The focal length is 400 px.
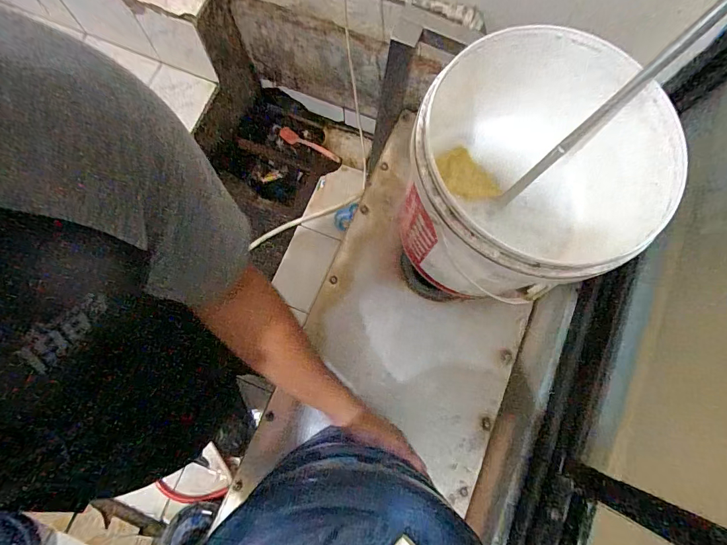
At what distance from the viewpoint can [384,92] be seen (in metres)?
1.251

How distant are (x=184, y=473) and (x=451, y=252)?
48.60 inches

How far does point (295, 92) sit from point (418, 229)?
1.072m

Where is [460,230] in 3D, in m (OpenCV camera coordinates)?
(0.107, -0.046, 0.439)

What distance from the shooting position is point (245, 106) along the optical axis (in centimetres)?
151.9

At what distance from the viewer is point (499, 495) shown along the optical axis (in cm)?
66.3

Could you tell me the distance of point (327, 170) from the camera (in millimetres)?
1541

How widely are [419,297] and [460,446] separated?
25.9cm

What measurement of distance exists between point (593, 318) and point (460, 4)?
76.2 cm

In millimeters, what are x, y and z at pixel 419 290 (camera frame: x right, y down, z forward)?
(100, 31, 715)

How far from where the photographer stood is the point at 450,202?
43.2cm

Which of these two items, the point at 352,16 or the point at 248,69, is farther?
the point at 248,69

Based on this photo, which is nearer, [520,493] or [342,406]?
[342,406]

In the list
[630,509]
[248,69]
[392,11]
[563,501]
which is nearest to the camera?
[630,509]

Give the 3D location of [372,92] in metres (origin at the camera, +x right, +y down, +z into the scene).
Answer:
(0.029, -0.575, 1.277)

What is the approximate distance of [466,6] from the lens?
92.4cm

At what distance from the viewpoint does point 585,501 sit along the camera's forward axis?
57.9 cm

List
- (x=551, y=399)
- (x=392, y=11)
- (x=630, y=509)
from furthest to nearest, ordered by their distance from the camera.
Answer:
(x=392, y=11)
(x=551, y=399)
(x=630, y=509)

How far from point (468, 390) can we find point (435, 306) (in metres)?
0.155

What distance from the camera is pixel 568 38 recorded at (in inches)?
18.97

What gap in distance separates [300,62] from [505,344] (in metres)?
1.086

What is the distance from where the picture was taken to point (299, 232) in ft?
4.749

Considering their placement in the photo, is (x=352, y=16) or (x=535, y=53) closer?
(x=535, y=53)
